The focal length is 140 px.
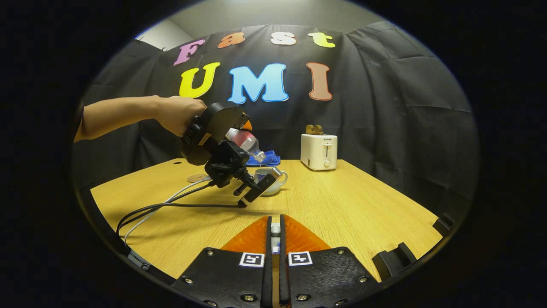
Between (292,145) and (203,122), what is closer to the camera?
(203,122)

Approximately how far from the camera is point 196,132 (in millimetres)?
183

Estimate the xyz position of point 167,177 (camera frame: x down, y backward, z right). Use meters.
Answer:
(0.099, -0.459, -0.467)

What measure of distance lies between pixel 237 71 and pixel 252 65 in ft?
0.335

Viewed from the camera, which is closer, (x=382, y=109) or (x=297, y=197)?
(x=297, y=197)

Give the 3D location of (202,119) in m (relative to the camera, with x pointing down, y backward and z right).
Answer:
(-0.067, -0.186, -0.113)

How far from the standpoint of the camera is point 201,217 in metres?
0.240

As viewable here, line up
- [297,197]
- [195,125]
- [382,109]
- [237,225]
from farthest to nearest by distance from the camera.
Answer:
[382,109], [297,197], [237,225], [195,125]

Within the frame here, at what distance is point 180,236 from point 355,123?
0.935 metres

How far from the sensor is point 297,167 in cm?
61.5

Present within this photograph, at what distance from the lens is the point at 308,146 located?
0.591 metres

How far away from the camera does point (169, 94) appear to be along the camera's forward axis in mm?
665

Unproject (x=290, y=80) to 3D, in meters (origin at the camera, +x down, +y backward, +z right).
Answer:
(-0.512, -0.685, 0.096)

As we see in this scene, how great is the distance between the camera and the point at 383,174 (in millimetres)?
574

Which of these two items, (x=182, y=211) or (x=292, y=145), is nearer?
(x=182, y=211)

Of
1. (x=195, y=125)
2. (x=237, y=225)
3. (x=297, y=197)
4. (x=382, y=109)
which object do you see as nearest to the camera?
(x=195, y=125)

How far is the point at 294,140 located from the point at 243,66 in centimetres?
62.0

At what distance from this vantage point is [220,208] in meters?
0.283

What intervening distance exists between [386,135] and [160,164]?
53.69 inches

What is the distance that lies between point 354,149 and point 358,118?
0.214 metres

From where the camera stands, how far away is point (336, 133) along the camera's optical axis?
759 mm

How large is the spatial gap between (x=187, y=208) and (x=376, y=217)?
1.414 feet

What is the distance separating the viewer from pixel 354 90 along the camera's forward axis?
2.160 feet
